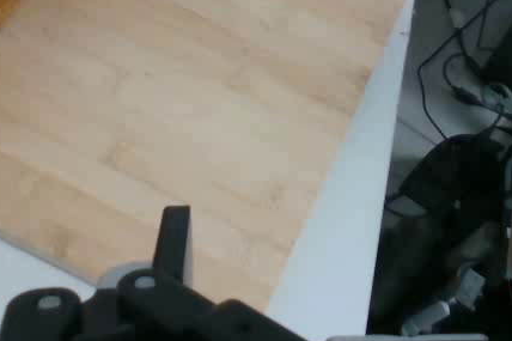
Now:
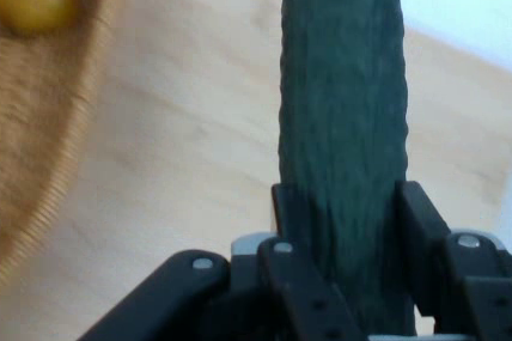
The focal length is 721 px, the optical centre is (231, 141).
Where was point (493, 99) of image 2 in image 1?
out of view
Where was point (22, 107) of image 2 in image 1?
out of view
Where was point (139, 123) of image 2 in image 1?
out of view
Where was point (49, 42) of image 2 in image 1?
out of view
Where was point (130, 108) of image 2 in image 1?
out of view
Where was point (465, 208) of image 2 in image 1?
[357, 46]
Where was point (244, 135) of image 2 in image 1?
out of view
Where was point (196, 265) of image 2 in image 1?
on the gripper
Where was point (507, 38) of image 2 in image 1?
out of view
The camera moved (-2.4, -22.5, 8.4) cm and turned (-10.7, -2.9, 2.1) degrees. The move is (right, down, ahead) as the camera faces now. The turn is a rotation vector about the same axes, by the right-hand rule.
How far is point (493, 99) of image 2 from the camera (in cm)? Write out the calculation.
Same point in image 1: out of view, so can't triangulate
Depth by eye ≈ 48.0 cm
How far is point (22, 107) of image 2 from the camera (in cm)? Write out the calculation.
Same point in image 1: out of view, so can't triangulate
Depth by eye ≈ 43.3 cm
